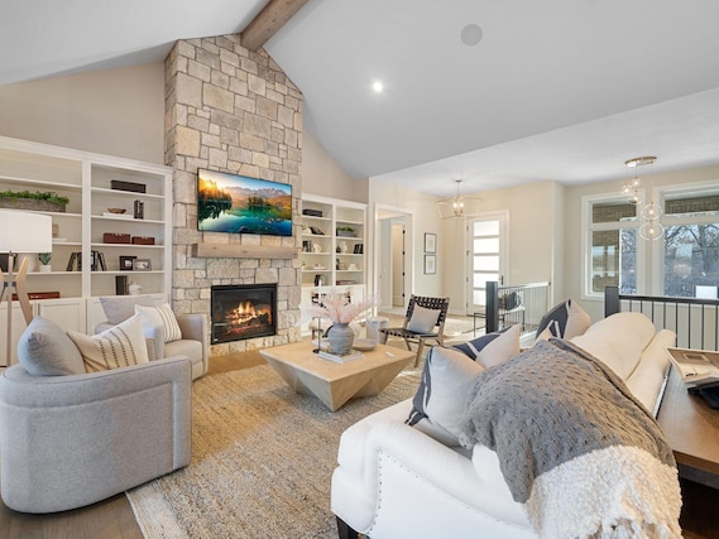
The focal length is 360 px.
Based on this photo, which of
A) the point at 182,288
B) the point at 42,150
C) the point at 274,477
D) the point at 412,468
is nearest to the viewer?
the point at 412,468

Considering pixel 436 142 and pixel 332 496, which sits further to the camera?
pixel 436 142

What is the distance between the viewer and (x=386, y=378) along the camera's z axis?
9.85 ft

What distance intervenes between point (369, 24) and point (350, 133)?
5.96 feet

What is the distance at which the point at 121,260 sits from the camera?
4084 mm

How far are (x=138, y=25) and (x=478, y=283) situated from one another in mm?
6989

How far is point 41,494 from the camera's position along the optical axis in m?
1.54

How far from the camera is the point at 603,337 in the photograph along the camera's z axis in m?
1.63

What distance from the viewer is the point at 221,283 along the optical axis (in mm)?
4576

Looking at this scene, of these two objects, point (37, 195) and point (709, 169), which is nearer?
point (37, 195)

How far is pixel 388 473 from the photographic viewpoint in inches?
48.0

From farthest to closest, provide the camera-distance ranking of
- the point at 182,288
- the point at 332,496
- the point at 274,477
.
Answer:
the point at 182,288
the point at 274,477
the point at 332,496

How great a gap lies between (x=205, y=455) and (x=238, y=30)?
16.2ft

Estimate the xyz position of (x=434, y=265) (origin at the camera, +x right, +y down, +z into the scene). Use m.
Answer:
(1.64, -0.09, 8.06)

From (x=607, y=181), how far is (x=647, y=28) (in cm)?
397

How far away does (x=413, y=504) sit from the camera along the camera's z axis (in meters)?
1.16

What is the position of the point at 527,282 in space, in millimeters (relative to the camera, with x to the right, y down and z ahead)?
(3234, 242, 7090)

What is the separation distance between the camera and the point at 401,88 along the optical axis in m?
4.62

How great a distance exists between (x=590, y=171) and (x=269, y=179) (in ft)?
17.0

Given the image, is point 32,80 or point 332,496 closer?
point 332,496

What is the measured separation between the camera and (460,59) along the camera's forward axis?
4.00 meters

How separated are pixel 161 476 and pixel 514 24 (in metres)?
4.62

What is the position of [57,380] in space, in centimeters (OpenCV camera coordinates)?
(-135, 50, 155)
